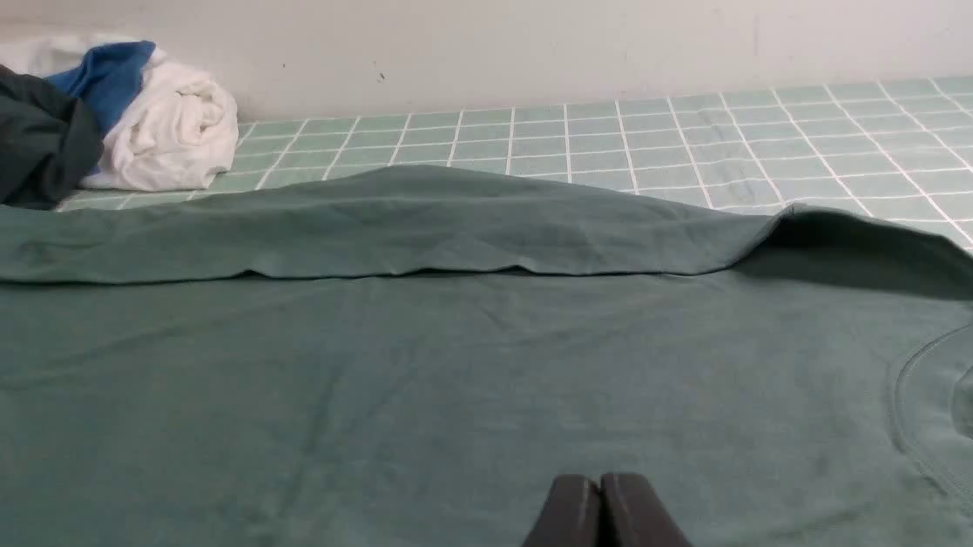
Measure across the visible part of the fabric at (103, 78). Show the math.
Real size ≈ 7.2 cm
Opposite edges: (82, 99), (141, 41)
Apparent size = √((141 − 82)² + (99 − 41)²) = 83 px
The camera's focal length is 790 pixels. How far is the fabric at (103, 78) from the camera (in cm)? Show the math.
Depth = focal length × real size ÷ apparent size = 790 × 7.2 ÷ 83 = 68.5 cm
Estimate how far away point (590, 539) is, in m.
0.094
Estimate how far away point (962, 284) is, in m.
0.443
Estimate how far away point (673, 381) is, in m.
0.388
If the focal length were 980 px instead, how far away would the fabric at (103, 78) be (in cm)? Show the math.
Depth = focal length × real size ÷ apparent size = 980 × 7.2 ÷ 83 = 85.0 cm
